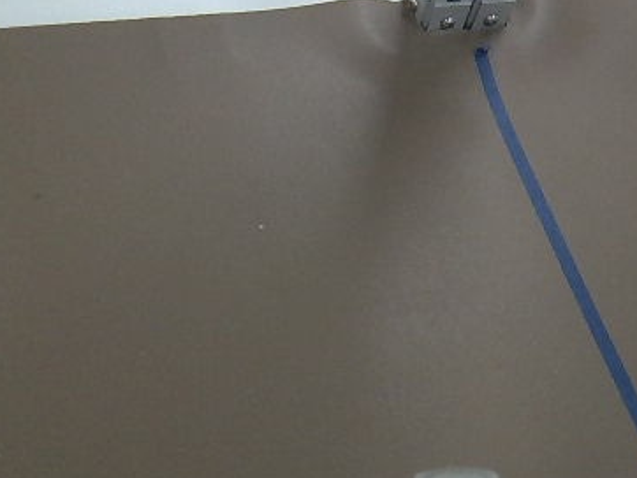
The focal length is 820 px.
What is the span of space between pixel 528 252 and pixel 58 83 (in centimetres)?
28.3

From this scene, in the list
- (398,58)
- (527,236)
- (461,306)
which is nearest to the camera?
(461,306)

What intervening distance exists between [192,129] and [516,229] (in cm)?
19.6

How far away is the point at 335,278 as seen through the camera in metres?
0.442

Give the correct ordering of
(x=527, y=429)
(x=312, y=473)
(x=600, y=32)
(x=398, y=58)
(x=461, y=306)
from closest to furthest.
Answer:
1. (x=312, y=473)
2. (x=527, y=429)
3. (x=461, y=306)
4. (x=398, y=58)
5. (x=600, y=32)

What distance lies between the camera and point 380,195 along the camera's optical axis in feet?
1.555

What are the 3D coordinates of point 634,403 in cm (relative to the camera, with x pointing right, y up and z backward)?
(17.2, -9.0, -42.9)

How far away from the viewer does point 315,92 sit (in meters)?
0.505

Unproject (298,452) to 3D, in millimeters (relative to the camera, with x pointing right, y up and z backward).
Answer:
(-10, -103, -391)

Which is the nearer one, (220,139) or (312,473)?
(312,473)

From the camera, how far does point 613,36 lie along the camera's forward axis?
1.890ft

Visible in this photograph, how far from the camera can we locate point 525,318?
1.465ft

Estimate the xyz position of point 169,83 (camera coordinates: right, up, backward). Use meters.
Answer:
(-0.085, 0.090, -0.491)

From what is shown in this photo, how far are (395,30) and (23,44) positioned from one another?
224 mm

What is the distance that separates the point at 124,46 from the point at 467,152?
0.213 m

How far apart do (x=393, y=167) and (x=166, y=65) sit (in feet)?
0.478

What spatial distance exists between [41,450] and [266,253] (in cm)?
14.6

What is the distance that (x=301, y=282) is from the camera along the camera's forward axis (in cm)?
43.7

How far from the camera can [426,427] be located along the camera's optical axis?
0.406m

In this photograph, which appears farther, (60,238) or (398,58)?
(398,58)

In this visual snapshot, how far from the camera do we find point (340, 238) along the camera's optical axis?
1.493 ft

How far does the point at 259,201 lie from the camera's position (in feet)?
1.508

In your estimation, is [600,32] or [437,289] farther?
[600,32]
